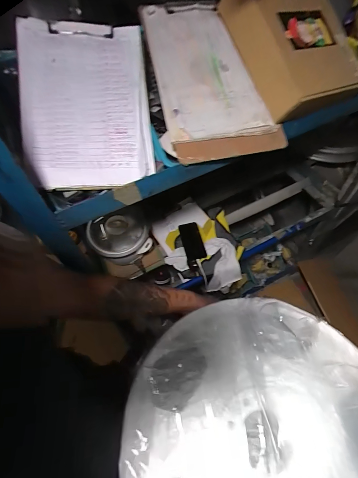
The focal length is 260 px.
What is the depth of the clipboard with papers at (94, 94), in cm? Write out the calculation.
Edge pixels: (83, 22), (83, 189)
True size: about 29.6 cm
Size in the image = 189 - 22 = 167 px
Depth = focal length * true size / size in the image = 260 * 29.6 / 167 = 46.1 cm
